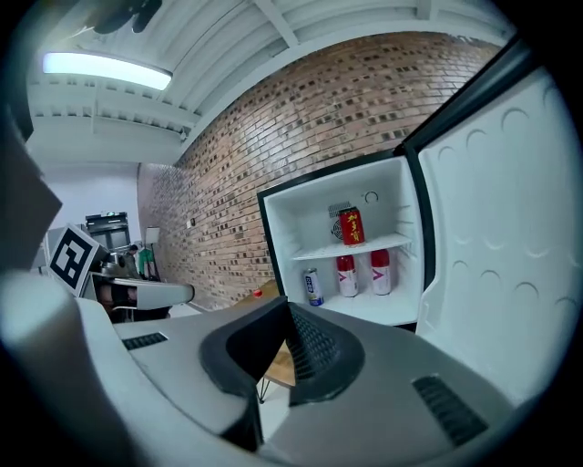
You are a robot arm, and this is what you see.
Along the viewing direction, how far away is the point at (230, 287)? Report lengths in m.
1.39 meters.
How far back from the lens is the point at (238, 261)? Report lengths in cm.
126 centimeters.
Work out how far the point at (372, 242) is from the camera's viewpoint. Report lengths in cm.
39 centimeters.
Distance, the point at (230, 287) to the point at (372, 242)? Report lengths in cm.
147 centimeters.
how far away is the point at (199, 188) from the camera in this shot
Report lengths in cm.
142 centimeters.
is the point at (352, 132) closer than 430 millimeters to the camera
No.
